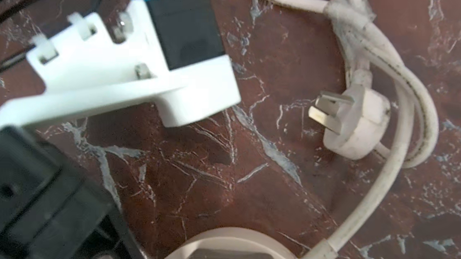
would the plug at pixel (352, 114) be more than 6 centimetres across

no

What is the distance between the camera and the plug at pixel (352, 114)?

roughly 0.146 metres

